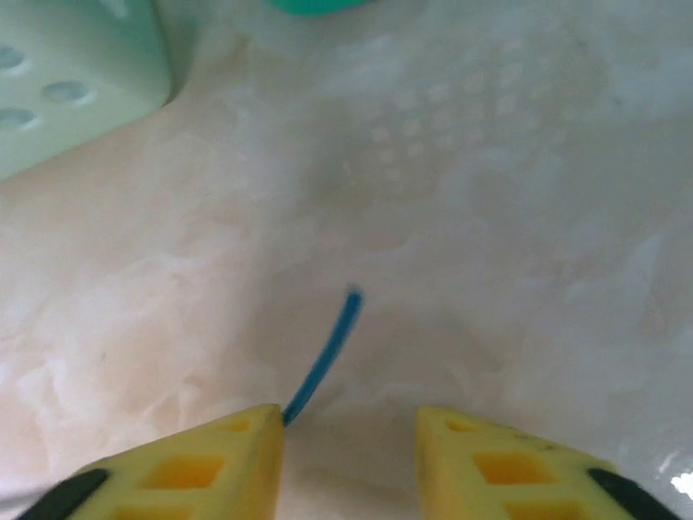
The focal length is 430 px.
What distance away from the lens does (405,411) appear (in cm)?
9.4

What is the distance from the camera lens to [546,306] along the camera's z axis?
89 mm

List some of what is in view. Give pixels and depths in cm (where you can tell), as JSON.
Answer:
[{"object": "thin blue wire", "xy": [325, 362]}, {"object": "pale green perforated basket", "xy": [65, 87], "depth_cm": 8.6}]

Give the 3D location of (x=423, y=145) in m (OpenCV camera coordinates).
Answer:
(0.017, -0.027, 0.096)

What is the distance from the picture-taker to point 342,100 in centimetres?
10.0

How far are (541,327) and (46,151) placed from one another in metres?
0.127

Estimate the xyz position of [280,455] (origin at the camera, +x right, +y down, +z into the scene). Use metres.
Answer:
(-0.015, 0.043, 0.096)

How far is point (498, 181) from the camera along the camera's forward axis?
9.2cm

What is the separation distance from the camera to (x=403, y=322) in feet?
0.312

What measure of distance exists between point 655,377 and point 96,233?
0.444 feet

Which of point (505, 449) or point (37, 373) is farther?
point (37, 373)

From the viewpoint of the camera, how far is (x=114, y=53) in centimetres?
8.6

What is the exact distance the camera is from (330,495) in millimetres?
97

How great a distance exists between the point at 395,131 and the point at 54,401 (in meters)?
0.113

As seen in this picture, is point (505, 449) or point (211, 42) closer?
point (505, 449)

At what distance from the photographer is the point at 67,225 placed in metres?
0.115

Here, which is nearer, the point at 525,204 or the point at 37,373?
the point at 525,204
